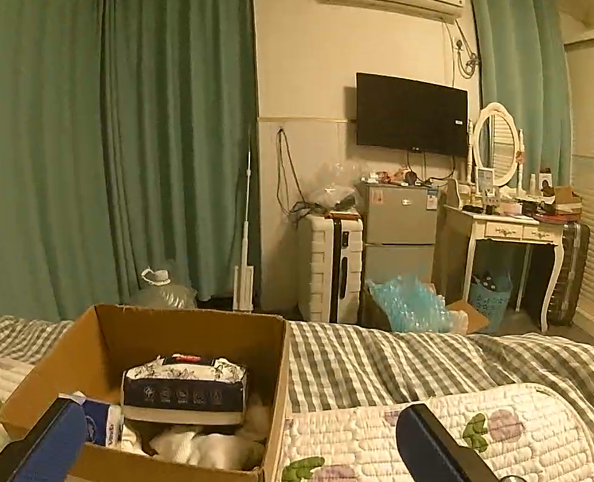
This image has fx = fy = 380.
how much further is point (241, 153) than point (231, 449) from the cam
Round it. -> roughly 1.9 metres
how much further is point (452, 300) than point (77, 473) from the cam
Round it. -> roughly 1.9 metres
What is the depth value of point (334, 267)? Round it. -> roughly 1.9 metres
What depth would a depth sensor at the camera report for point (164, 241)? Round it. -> roughly 2.2 metres
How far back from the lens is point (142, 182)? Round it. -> roughly 2.1 metres
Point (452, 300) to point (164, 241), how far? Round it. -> roughly 1.8 metres
